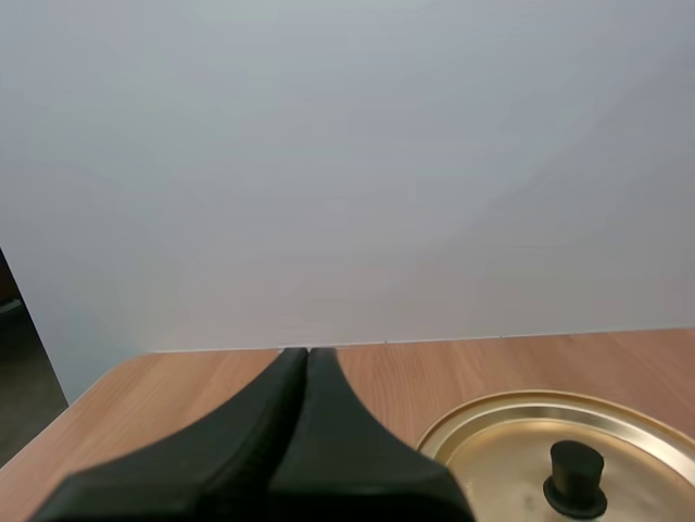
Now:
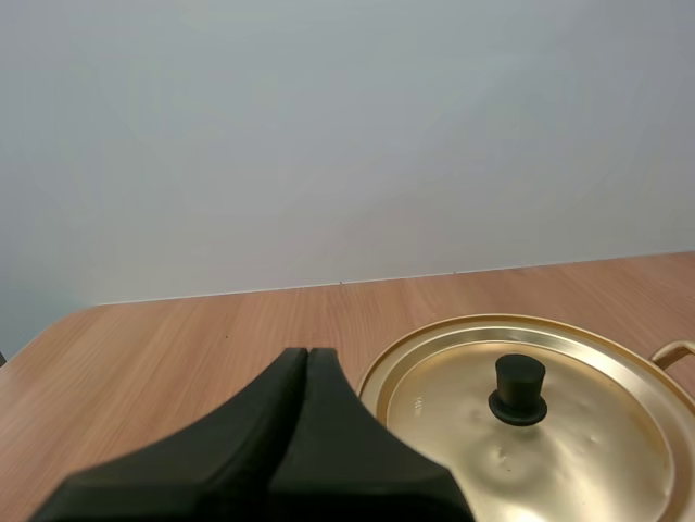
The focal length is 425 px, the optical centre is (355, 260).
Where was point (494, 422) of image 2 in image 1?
[549, 511]
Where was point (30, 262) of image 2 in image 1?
[99, 309]
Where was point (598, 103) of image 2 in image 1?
[650, 175]
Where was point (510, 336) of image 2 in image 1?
[565, 415]
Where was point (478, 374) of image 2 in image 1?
[531, 457]
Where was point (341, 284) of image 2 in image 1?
[386, 343]
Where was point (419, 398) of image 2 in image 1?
[471, 479]
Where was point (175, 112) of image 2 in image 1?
[240, 178]
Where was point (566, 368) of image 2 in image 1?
[626, 456]
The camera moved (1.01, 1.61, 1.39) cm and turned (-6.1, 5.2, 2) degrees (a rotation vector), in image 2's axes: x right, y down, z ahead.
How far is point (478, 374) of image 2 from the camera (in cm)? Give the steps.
Match in image 1: (531, 457)
Lens distortion: small
With the camera's turn undone = (531, 457) rotated by (6.1, -5.2, -2) degrees = (487, 394)
Disparity in y = 394 - 374 = 20 px
Pixels from centre = 394 - 260 = 134 px
Depth = (focal length * move down - pixels from centre * move ahead) / disparity = (425 * 1.61 - 134 * 1.39) / 20 = (684.25 - 186.26) / 20 = 497.99 / 20 = 24.9 cm
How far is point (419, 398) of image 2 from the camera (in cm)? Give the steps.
Match in image 1: (471, 479)
Lens distortion: small
With the camera's turn undone = (471, 479) rotated by (6.1, -5.2, -2) degrees = (432, 418)
Disparity in y = 418 - 398 = 20 px
Pixels from centre = 418 - 260 = 158 px
Depth = (focal length * move down - pixels from centre * move ahead) / disparity = (425 * 1.61 - 158 * 1.39) / 20 = (684.25 - 219.62) / 20 = 464.63 / 20 = 23.2 cm
